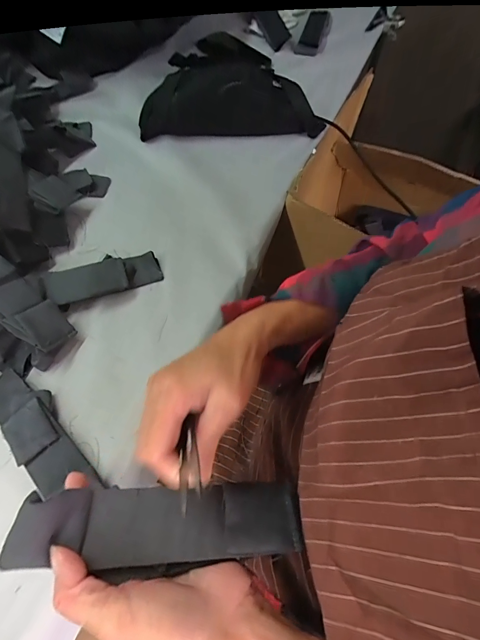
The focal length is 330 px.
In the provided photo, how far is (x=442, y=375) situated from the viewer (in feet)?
0.561

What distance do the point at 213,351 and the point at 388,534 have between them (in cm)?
14.5

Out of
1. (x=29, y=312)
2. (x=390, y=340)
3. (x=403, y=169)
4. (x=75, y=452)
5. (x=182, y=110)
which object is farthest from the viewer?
(x=403, y=169)

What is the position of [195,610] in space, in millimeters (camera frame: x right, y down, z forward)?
(-25, 161, 185)

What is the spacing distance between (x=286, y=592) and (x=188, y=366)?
0.719 ft

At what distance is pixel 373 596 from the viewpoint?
16.0 cm

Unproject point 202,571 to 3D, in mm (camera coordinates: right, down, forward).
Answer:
(-24, 162, 215)

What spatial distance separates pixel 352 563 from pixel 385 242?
0.863ft

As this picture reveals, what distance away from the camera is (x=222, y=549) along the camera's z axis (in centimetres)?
21.6

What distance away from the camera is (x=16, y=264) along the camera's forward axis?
1.401ft

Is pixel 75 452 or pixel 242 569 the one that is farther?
pixel 75 452

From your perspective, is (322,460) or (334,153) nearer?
(322,460)

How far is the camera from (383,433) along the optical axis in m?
0.186

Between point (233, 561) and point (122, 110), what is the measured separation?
708 mm

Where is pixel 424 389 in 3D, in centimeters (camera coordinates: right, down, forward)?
(9.8, 3.7, 17.6)

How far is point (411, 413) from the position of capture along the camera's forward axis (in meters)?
0.180

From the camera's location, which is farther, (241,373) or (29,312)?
(29,312)

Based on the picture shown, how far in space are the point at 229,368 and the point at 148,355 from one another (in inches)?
8.09

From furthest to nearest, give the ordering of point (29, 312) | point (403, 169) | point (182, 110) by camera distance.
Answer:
point (403, 169), point (182, 110), point (29, 312)

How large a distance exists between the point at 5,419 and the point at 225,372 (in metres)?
0.287

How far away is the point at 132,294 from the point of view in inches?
17.21

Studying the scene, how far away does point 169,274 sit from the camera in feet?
1.467

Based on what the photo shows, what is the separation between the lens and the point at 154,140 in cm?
54.9
